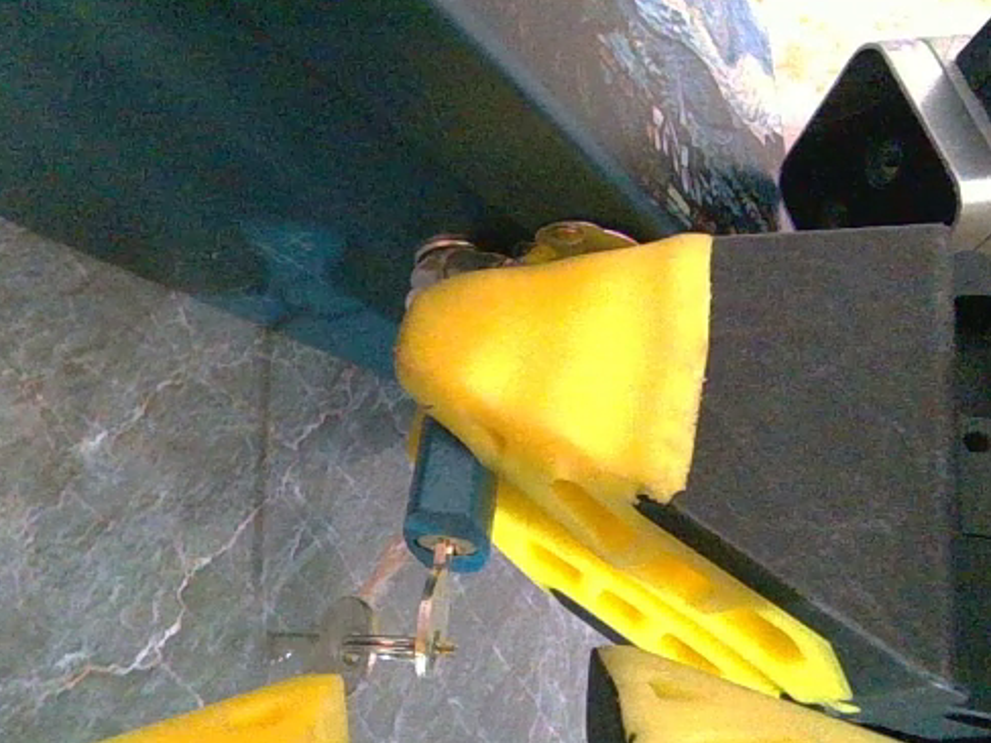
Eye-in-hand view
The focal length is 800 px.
TCP vertical move in camera frame for the little blue padlock seen at (450, 499) - Up.
lateral gap from the fingertips to the little blue padlock seen at (450, 499) - Left: 0.2 cm.
the little blue padlock seen at (450, 499) approach-axis distance ahead of gripper - 1.4 cm.
